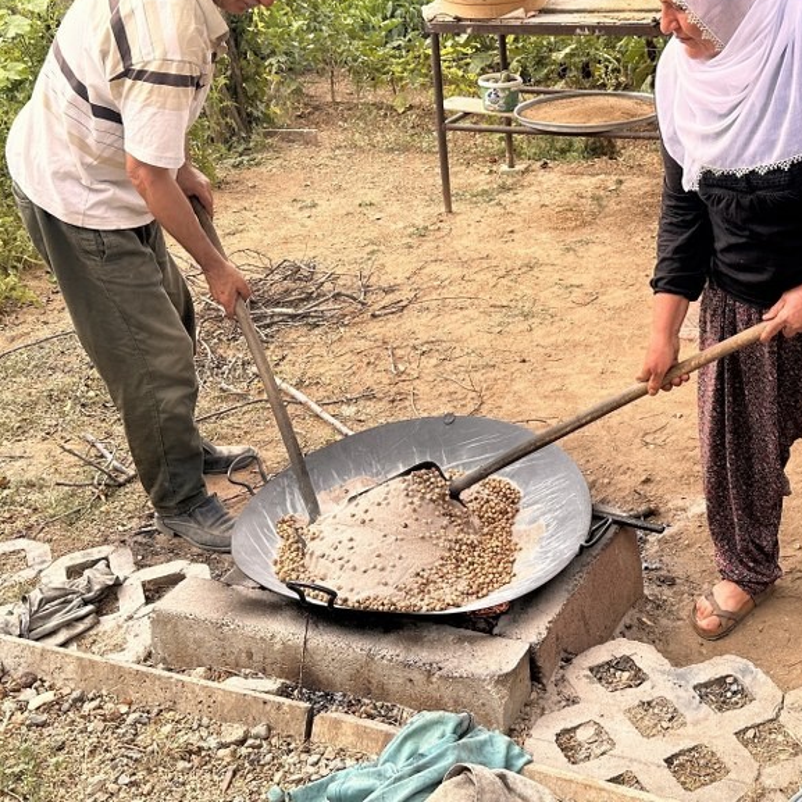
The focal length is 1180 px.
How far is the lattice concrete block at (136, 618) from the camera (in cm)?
302.9
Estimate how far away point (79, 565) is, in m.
3.24
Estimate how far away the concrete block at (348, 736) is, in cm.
241.4
